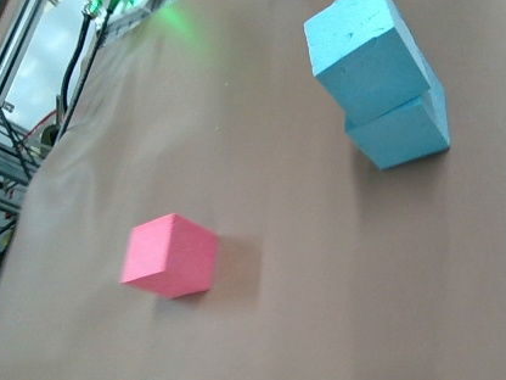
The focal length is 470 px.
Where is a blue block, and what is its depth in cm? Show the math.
Position in the image: (365, 55)
Endpoints: (333, 2), (393, 107)
Size in the image = sqrt((393 - 333)^2 + (107 - 2)^2) = 121 px
True size ≈ 8.1 cm
Depth = focal length * true size / size in the image = 470 * 8.1 / 121 = 31.5 cm
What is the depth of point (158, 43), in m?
0.729
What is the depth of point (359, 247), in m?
0.380
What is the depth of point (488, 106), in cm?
36.4
